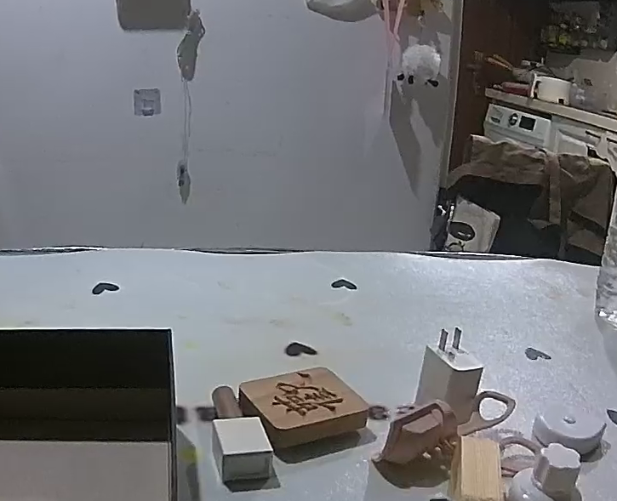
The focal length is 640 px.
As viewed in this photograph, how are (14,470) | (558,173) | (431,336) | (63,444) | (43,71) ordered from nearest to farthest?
(14,470) < (63,444) < (431,336) < (43,71) < (558,173)

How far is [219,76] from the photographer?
1.31m

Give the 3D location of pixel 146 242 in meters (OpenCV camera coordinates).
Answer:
(-0.355, -0.020, 1.374)

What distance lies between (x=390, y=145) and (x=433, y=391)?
1029 mm

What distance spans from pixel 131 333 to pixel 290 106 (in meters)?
1.04

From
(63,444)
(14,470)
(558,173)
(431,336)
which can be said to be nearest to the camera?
(14,470)

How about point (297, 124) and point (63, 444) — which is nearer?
point (63, 444)

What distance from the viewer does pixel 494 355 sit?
573 mm

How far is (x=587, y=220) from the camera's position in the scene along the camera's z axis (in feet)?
4.75

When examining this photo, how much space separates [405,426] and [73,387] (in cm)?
21.6

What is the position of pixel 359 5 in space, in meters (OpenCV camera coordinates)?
(0.123, -0.533, 1.307)

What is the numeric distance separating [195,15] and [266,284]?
81.2 cm

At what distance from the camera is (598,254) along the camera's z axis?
4.716 feet

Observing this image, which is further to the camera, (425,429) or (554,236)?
(554,236)

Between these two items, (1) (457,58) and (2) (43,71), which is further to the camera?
(1) (457,58)

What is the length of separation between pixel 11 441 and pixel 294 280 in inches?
15.40

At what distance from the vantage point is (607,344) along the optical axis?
628 millimetres

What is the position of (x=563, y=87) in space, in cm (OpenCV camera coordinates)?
(124.7, -82.0, 284.8)

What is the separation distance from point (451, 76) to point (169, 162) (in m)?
0.67

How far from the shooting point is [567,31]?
3269 mm

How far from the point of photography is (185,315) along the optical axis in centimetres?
59.1

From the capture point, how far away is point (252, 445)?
1.211 ft

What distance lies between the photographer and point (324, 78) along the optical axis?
1.35m
